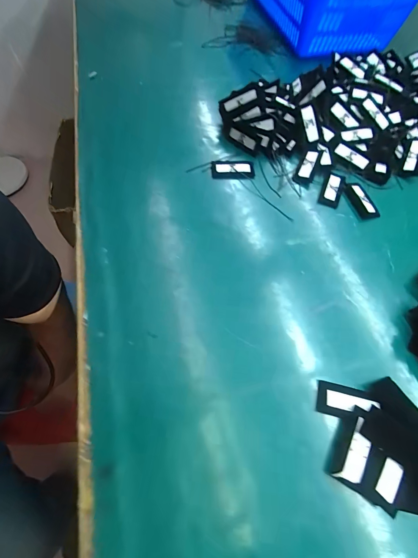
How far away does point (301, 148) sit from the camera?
0.451m

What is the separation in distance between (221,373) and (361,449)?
15.6 cm

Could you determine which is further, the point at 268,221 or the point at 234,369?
the point at 268,221

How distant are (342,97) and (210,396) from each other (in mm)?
570

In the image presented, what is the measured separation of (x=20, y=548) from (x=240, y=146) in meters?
0.799

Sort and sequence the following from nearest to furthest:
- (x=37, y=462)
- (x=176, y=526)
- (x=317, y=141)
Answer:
(x=176, y=526)
(x=317, y=141)
(x=37, y=462)

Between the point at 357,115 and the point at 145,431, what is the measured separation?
1.981ft

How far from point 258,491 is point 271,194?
1.271 feet

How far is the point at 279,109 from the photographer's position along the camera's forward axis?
466mm

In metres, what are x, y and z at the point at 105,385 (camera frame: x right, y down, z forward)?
(-0.113, 0.116, 0.278)

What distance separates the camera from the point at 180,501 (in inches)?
9.42

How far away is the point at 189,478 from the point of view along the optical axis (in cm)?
24.6

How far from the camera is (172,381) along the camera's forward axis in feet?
0.929

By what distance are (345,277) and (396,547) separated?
0.911 feet

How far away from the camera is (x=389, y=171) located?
1.439 feet

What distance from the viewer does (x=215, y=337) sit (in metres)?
0.313

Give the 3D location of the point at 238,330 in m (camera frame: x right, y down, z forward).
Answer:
(0.037, 0.064, 0.316)

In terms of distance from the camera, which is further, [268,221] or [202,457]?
[268,221]

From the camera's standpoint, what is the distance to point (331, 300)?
0.339 meters

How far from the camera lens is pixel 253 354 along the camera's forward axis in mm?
302

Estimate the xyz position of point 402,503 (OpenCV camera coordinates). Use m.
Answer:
(0.184, 0.213, 0.240)

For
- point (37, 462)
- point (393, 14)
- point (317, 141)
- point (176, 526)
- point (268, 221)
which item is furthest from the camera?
point (37, 462)

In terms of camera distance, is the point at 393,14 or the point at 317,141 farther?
the point at 393,14
